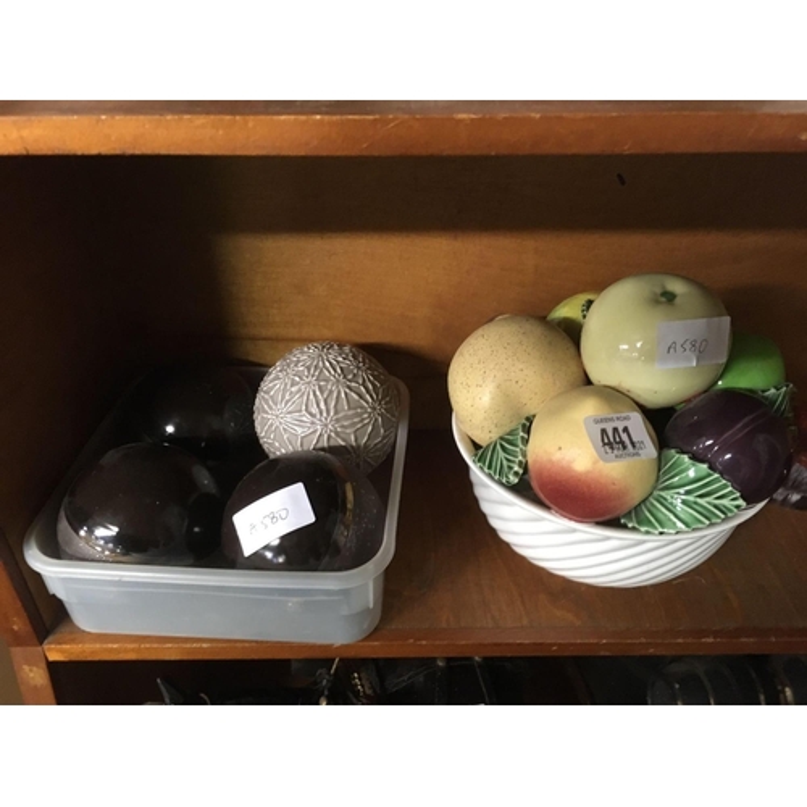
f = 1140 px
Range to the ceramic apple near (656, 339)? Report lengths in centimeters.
roughly 67.3 cm
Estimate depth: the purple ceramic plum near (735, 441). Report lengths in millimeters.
roughly 661 mm
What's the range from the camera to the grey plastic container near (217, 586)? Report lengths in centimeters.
roughly 68.4 cm
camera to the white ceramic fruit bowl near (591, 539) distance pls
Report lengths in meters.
roughly 0.688 m
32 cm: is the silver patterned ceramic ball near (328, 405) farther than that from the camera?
yes
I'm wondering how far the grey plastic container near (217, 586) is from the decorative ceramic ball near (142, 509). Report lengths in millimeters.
roughly 64 mm
